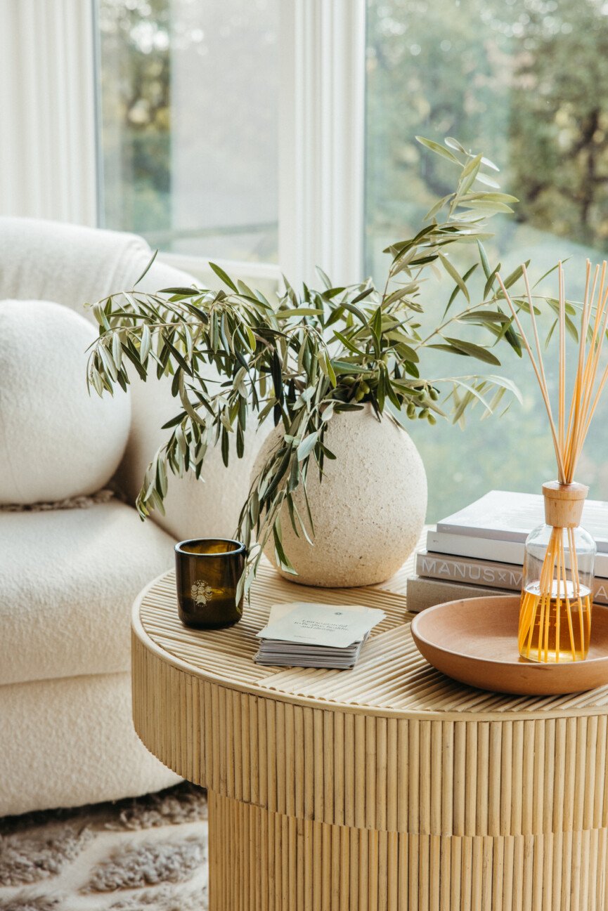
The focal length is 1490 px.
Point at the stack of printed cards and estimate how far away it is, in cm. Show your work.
Pixel: (315, 634)
Edge pixels: (260, 643), (384, 618)
Apparent size = sqrt((384 - 260)^2 + (643 - 618)^2) = 126 px
True size ≈ 12.1 cm
Depth = focal length * true size / apparent size = 1490 * 12.1 / 126 = 143.1 cm
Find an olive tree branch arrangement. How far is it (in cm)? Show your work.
Pixel: (313, 356)
Edge pixels: (164, 425), (521, 269)
Apparent size = sqrt((521 - 164)^2 + (425 - 269)^2) = 390 px
True size ≈ 41.0 cm
Depth = focal length * true size / apparent size = 1490 * 41.0 / 390 = 156.6 cm
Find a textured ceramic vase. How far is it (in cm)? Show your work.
Pixel: (356, 503)
Edge pixels: (331, 585), (386, 417)
Apparent size = sqrt((386 - 331)^2 + (585 - 417)^2) = 177 px
True size ≈ 18.9 cm
Depth = focal length * true size / apparent size = 1490 * 18.9 / 177 = 159.1 cm
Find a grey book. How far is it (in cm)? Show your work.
Pixel: (443, 592)
Edge pixels: (407, 594), (512, 591)
Apparent size = sqrt((512 - 407)^2 + (594 - 591)^2) = 105 px
True size ≈ 10.9 cm
Depth = focal length * true size / apparent size = 1490 * 10.9 / 105 = 154.7 cm
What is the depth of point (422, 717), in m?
1.284
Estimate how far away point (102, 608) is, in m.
1.862
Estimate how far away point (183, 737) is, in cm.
138.6
